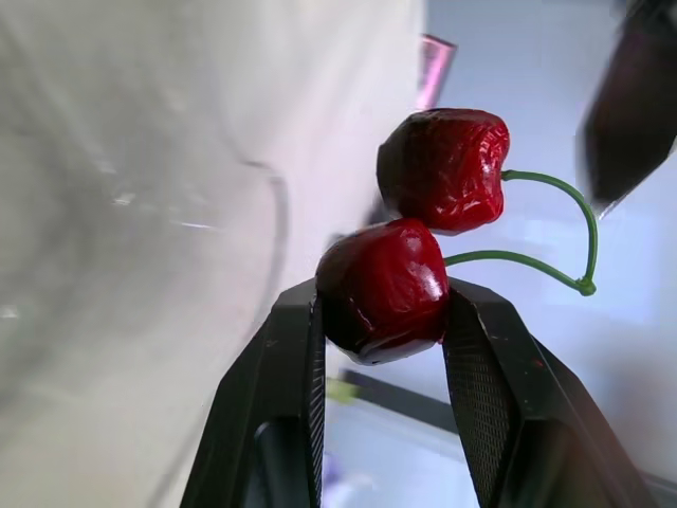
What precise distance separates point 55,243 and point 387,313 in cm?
13.0

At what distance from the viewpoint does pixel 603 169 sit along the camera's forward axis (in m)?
0.132

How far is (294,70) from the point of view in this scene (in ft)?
0.932

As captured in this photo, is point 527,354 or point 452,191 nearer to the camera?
point 527,354

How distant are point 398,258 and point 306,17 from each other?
0.256 metres

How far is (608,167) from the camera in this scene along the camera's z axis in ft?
0.429

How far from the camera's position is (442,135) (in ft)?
0.292

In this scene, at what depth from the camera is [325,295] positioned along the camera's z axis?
0.087 metres

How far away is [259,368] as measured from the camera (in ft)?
0.214

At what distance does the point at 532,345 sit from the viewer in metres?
0.067

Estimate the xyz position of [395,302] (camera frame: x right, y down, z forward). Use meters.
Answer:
(0.011, 0.009, 0.083)

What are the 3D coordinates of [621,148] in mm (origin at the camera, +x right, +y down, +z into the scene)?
(88, -33, 128)

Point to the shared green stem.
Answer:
[591, 235]

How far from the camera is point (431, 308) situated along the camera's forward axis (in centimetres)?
8.5

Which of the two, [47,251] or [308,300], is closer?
[308,300]

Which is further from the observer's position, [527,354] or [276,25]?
[276,25]

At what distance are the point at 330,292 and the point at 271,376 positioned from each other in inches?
1.03

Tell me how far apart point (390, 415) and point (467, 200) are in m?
0.768
